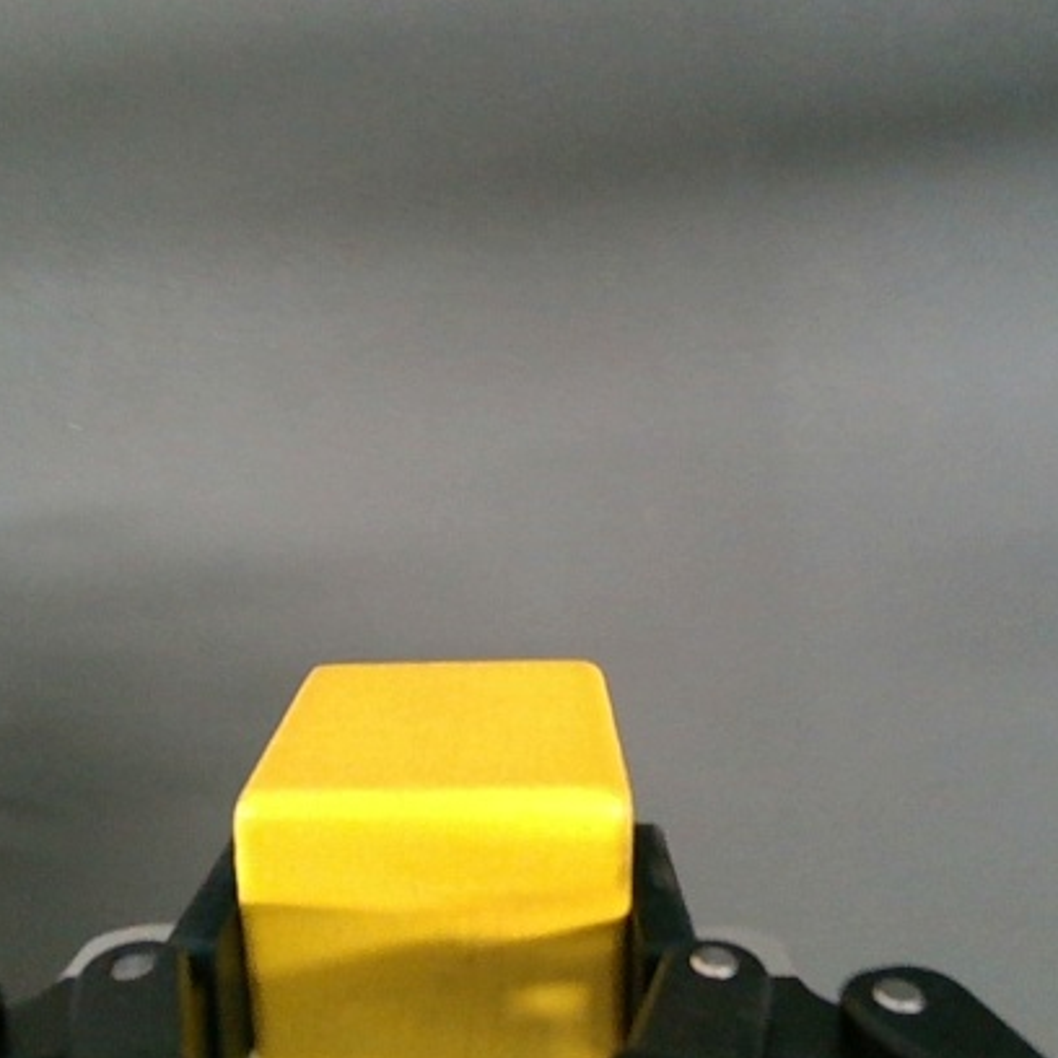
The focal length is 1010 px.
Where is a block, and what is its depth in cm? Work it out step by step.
Position in the image: (431, 815)
Edges: (239, 895), (628, 895)
Size in the image = 628 - 239 = 389 px
Real size ≈ 4.9 cm
Distance from the camera = focal length · real size / size in the image = 1010 · 4.9 / 389 = 12.7 cm
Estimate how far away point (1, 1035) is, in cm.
11.0
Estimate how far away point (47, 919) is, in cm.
55.0
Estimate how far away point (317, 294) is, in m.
0.468
